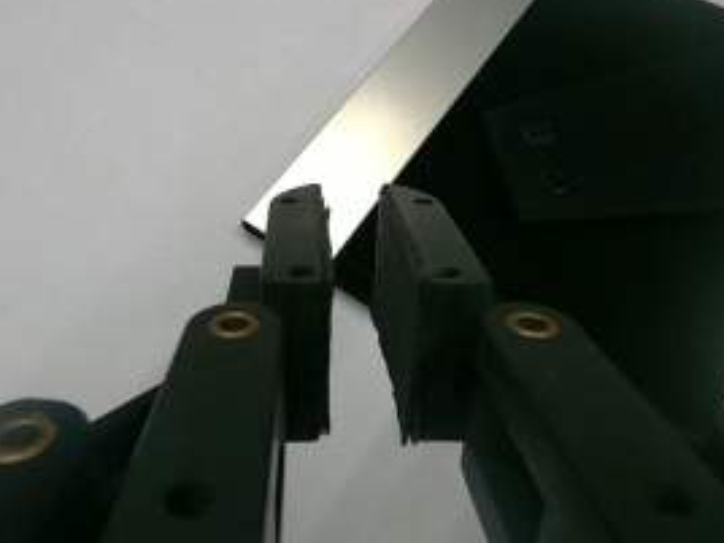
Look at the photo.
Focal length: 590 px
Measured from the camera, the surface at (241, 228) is 6.8 inches away.
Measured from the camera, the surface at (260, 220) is 6.8 inches away.
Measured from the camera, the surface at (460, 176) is 7.1 inches away.
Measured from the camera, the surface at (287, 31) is 8.1 inches away.
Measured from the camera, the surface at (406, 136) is 7.4 inches away.
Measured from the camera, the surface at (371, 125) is 7.4 inches away.
